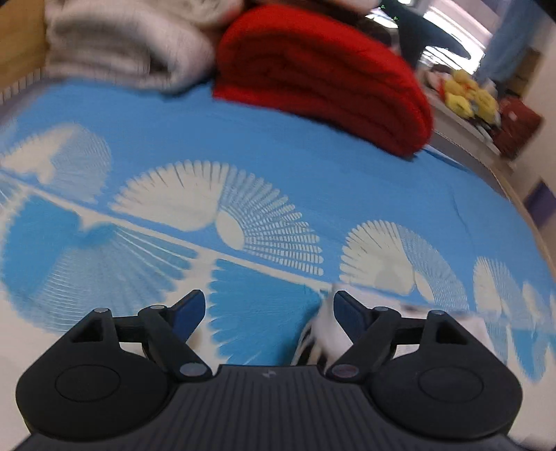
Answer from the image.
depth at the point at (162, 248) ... 9.9 inches
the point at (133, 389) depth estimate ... 1.8 inches
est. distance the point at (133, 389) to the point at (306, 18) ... 22.9 inches
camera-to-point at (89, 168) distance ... 11.2 inches
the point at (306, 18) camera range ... 15.0 inches
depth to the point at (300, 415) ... 1.7 inches
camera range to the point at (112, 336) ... 2.7 inches
